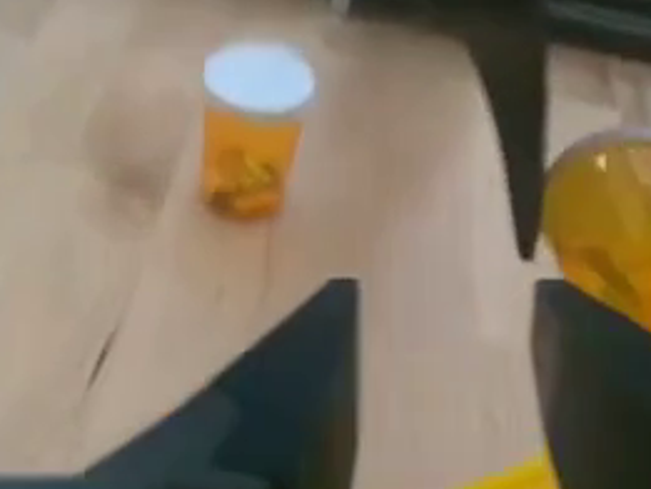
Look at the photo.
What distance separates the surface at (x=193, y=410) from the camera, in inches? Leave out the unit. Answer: 3
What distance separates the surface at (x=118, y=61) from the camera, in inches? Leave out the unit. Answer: 17
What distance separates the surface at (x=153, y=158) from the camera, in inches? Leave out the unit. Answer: 15
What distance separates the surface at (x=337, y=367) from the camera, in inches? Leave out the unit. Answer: 3
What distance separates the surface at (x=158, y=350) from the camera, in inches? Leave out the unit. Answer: 12
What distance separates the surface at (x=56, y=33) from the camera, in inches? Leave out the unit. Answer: 17
